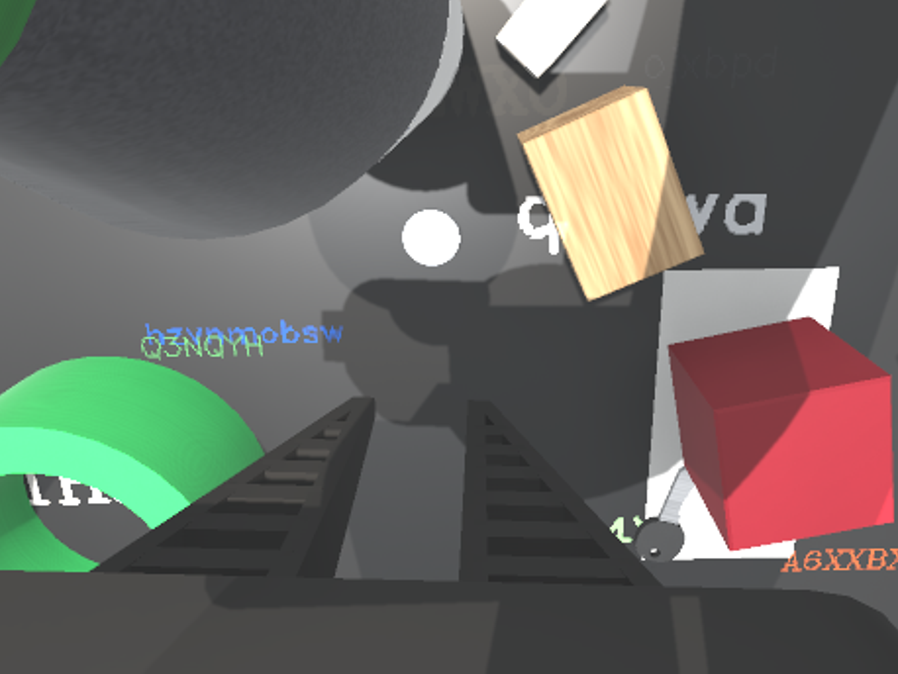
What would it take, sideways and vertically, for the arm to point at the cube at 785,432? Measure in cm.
9.7 cm right and 3.3 cm down should do it.

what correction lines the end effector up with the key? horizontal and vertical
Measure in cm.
The move is 8.0 cm right and 9.8 cm down.

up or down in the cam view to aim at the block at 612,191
Up, in its own frame.

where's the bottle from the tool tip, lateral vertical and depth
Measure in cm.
Looks like 0.8 cm left, 6.3 cm up and 6.6 cm back.

